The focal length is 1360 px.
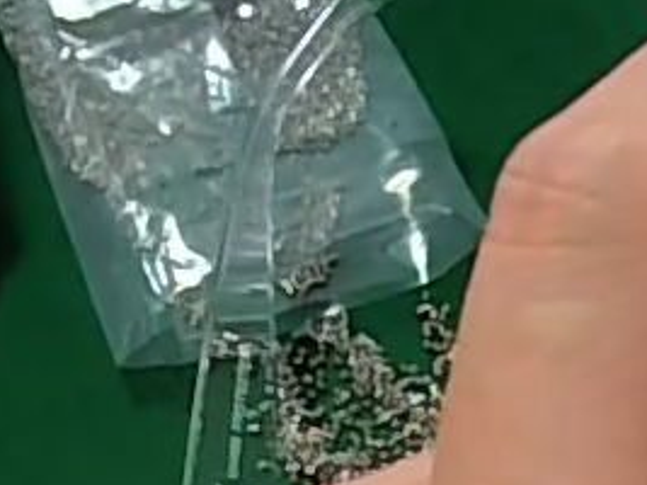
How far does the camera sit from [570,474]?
0.298ft

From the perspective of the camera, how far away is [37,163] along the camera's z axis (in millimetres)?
272

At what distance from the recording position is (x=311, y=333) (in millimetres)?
263

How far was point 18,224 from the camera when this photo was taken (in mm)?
267

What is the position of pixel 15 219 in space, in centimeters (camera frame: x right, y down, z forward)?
(-6.1, -0.5, 26.7)

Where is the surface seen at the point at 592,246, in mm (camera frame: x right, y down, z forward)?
(18, 0, 92)

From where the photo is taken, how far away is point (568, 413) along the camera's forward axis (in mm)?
91

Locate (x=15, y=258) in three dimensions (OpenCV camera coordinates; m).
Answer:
(-0.061, 0.003, 0.266)

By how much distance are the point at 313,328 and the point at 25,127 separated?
72mm

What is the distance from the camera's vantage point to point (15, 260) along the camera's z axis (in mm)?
266

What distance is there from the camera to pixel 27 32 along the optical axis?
0.280 meters

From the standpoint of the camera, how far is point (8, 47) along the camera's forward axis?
0.928ft

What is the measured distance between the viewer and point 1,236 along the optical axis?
0.264 m
